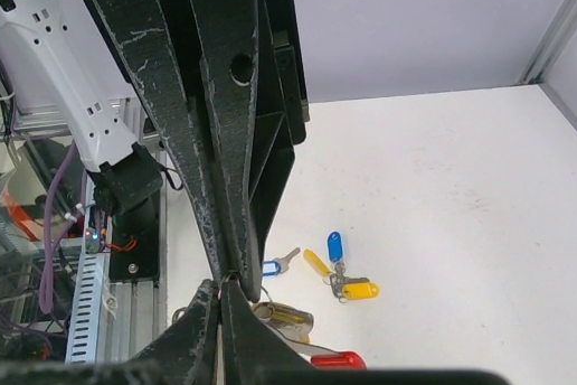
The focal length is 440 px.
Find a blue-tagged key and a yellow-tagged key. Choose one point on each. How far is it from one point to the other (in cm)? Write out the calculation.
Blue-tagged key: pixel (333, 240), depth ≈ 60.7 cm
Yellow-tagged key: pixel (366, 290), depth ≈ 56.7 cm
Difference across the image ≈ 7.3 cm
Depth difference = 60.7 − 56.7 = 4.0 cm
Total distance = √(difference across the image² + depth difference²) = √(7.3² + 4.0²) = 8.3 cm
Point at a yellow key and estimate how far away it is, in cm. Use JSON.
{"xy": [309, 254], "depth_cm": 60.5}
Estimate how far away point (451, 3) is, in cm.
73.1
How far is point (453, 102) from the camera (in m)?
0.787
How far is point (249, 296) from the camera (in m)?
0.158
